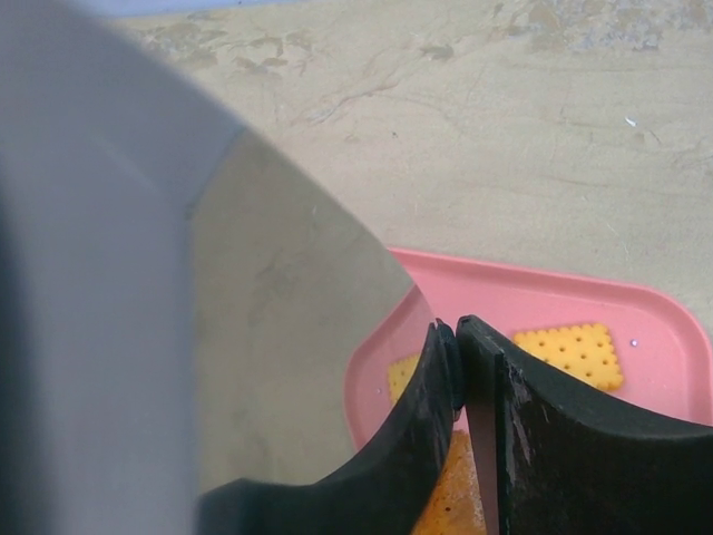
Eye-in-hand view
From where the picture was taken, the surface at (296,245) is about 28 cm away.
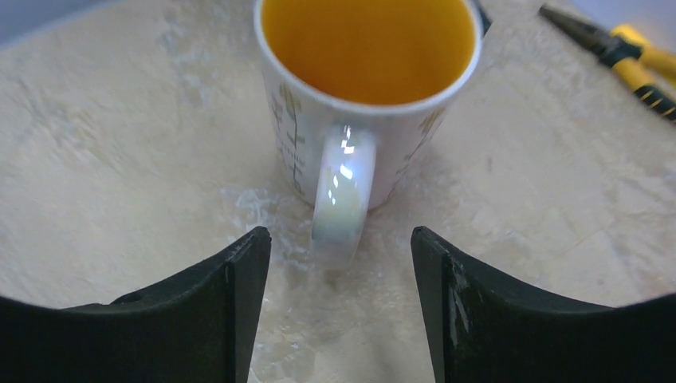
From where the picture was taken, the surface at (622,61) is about 28 cm away.
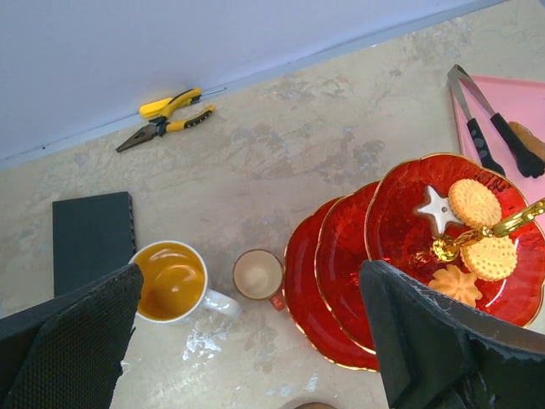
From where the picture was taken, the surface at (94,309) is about 11 cm away.
